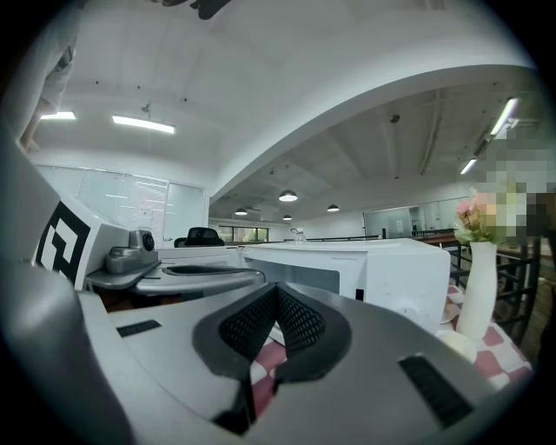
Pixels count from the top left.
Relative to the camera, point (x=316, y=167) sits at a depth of 3.74 metres.
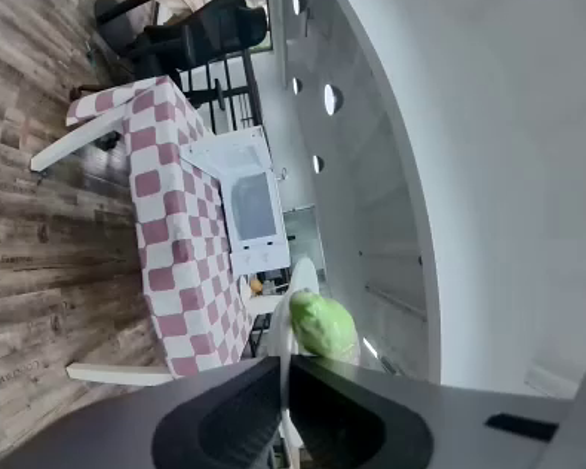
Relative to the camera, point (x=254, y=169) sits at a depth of 0.92 metres.
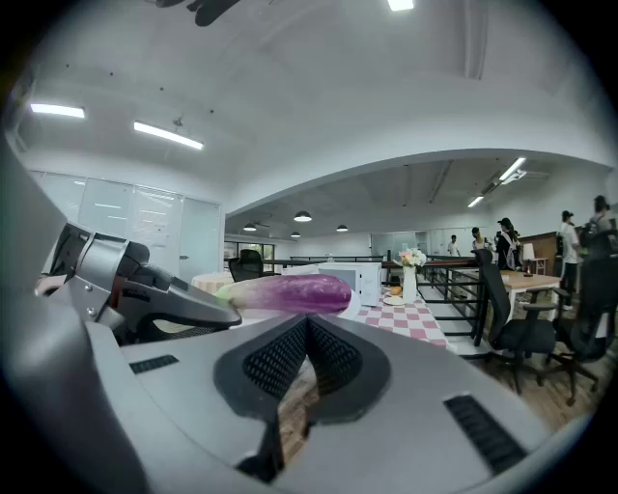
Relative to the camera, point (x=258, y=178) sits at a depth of 2.84 metres.
